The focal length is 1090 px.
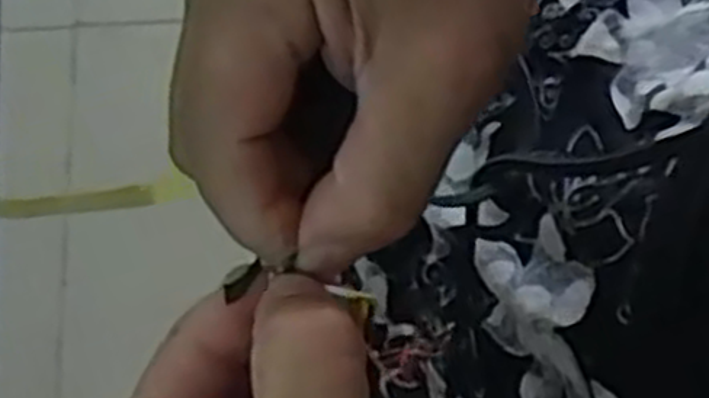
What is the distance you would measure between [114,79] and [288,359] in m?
0.988

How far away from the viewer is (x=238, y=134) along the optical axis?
218mm

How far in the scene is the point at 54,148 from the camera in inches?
45.08

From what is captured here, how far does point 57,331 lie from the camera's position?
1041 mm

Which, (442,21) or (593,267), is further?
(593,267)

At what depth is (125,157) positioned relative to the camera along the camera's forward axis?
117.2 centimetres

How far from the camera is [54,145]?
1.145 metres

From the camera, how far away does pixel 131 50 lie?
1155 millimetres

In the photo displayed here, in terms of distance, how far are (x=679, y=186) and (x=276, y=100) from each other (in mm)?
208

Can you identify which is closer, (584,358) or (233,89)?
(233,89)

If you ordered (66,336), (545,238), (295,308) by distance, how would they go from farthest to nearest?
(66,336) → (545,238) → (295,308)

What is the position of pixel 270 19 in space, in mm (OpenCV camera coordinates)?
(-17, -35, 215)

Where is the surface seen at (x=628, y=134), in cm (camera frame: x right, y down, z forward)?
(11.6, -2.7, 45.6)

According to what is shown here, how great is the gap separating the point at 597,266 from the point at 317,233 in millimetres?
209

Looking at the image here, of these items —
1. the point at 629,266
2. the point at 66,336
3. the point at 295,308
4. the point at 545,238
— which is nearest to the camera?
the point at 295,308

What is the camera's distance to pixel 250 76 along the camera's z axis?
216 millimetres

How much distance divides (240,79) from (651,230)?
0.714 feet

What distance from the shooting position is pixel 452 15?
221 millimetres

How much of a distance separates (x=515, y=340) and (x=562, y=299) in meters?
0.055

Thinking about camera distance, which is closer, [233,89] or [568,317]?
[233,89]

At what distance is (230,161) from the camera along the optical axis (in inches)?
8.67

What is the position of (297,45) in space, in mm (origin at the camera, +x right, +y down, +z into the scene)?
(-12, -31, 219)

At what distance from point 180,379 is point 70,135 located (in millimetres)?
959
